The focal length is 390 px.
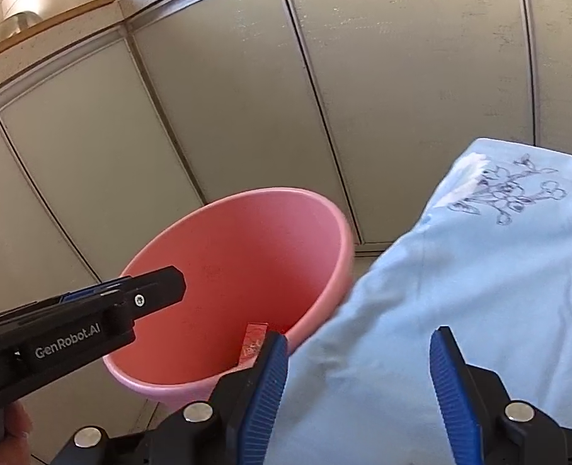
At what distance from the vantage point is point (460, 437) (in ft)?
0.245

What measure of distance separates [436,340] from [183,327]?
0.327 metres

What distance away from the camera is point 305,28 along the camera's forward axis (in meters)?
0.624

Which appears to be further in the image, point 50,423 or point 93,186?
point 93,186

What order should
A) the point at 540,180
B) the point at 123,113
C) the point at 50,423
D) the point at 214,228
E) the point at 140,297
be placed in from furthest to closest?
the point at 123,113, the point at 50,423, the point at 214,228, the point at 540,180, the point at 140,297

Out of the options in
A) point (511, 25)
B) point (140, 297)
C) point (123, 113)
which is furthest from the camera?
point (123, 113)

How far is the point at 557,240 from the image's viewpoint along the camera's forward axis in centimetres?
20.6

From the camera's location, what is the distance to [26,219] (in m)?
0.561

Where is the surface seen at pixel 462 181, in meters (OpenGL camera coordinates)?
(0.137, 0.041, -0.282)

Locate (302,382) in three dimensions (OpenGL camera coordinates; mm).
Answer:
(7, -81, -200)

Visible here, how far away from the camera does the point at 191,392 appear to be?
211mm

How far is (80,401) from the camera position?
62.3 centimetres

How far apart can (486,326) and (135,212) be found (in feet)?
2.453

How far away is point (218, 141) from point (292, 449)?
76.5 cm

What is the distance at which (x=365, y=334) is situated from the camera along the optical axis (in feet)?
0.709

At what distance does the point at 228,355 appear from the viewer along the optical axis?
43.9 centimetres

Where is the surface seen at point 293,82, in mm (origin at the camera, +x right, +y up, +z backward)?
(6, 286, -703)

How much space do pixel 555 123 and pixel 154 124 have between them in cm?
83.5

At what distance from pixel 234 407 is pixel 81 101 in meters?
0.756

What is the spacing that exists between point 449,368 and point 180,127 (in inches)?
34.44

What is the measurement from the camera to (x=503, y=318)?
0.616 ft

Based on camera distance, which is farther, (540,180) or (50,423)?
(50,423)

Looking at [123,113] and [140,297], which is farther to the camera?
[123,113]
